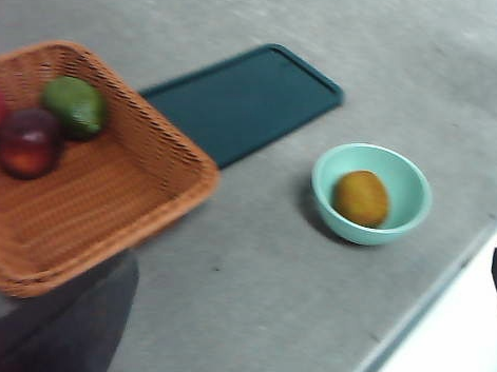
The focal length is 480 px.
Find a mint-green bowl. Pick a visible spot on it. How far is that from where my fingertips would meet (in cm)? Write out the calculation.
Where the fingertips would meet: pixel (321, 260), depth ≈ 12.3 cm
Mint-green bowl: pixel (408, 189), depth ≈ 51.8 cm
Forward = object depth − fingertip depth = 51.8 − 12.3 = 39.5 cm
Right of the fingertips ≈ 9.8 cm
Down from the fingertips ≈ 1.8 cm
Distance = √(forward² + right² + down²) = √(39.5² + 9.8² + 1.8²) = 40.7 cm
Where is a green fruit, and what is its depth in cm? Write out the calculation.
Location: (75, 102)
Opposite edges: (55, 78), (97, 132)
Apparent span = √((97 − 55)² + (132 − 78)²) = 68 px
True span ≈ 7.3 cm
Depth = focal length × true span / apparent span = 480 × 7.3 / 68 = 51.5 cm
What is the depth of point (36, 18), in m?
0.68
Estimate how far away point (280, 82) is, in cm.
67.1
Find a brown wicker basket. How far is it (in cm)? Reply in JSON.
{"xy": [120, 186], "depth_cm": 48.8}
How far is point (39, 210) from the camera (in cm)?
45.1
